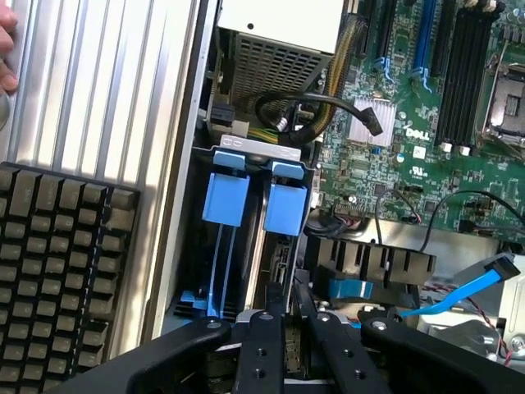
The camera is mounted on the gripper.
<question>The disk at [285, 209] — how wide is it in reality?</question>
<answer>2.1 centimeters</answer>
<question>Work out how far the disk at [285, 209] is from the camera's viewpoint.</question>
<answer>17.5 centimeters</answer>
